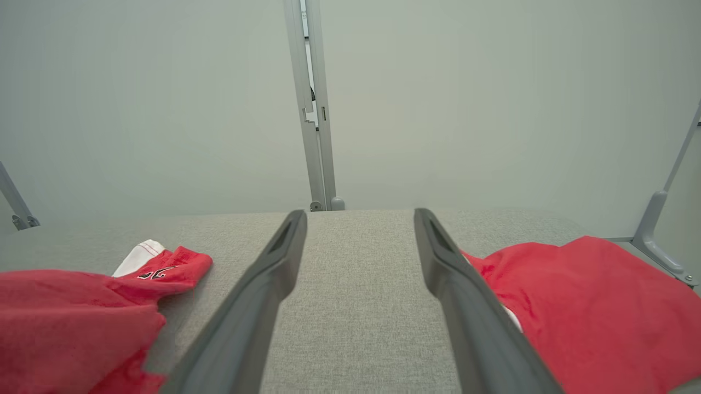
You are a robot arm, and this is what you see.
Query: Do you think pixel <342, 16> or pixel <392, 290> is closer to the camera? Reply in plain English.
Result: I'd say pixel <392, 290>.
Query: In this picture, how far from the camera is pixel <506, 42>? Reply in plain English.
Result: Maybe 62.7 cm.
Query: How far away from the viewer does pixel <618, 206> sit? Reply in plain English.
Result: Looks like 78.5 cm.
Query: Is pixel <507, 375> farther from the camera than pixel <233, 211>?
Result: No.
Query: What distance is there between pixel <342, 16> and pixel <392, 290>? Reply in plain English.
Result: Looks like 62.0 cm.
